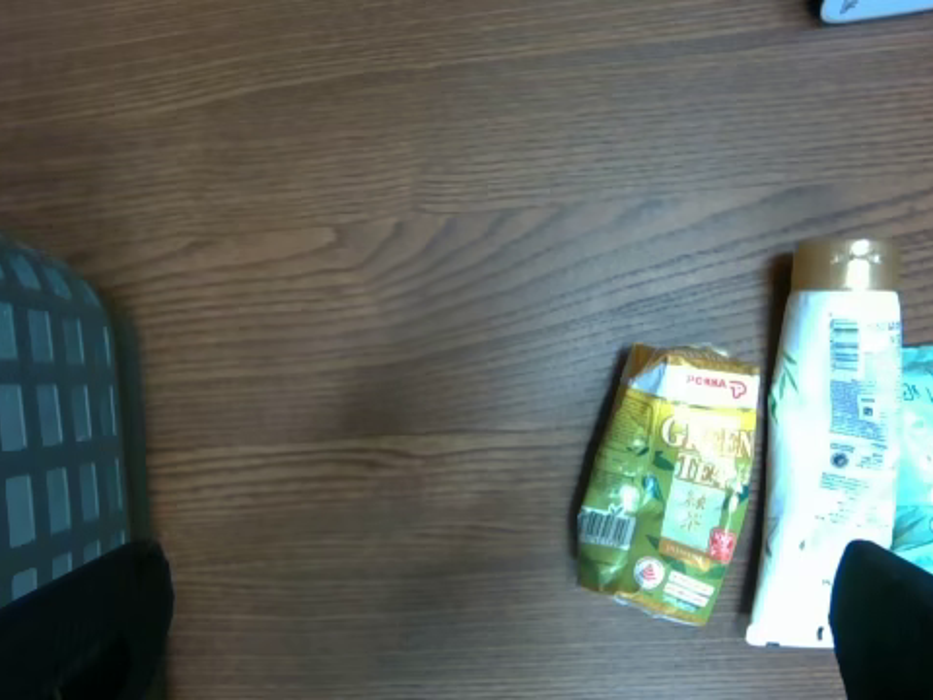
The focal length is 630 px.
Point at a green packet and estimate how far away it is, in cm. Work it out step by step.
Location: (663, 512)
Endpoints: (634, 605), (711, 348)
Apparent size = √((711 − 634)² + (605 − 348)²) = 268 px
Actual size ≈ 13.0 cm
Depth = focal length × actual size ÷ apparent size = 630 × 13.0 ÷ 268 = 30.6 cm
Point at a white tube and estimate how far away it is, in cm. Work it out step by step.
Location: (834, 426)
Endpoints: (813, 646), (852, 241)
Apparent size = √((852 − 813)² + (646 − 241)²) = 407 px
Actual size ≈ 20.5 cm
Depth = focal length × actual size ÷ apparent size = 630 × 20.5 ÷ 407 = 31.7 cm
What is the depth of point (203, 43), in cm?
37.7
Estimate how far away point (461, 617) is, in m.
0.350
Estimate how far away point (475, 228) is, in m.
0.361
